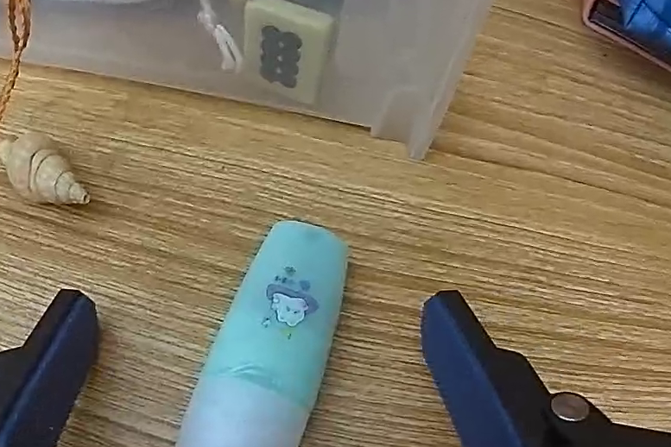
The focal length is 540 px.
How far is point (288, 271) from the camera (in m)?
0.12
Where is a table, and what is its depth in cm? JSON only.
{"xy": [568, 214], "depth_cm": 15.1}
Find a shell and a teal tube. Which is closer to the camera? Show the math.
Shell: pixel (43, 173), depth ≈ 13.3 cm
Teal tube: pixel (263, 374), depth ≈ 10.3 cm
Depths: 10.3 < 13.3
Closer to the camera: teal tube
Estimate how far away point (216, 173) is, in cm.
15.3
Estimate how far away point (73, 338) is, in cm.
9.8
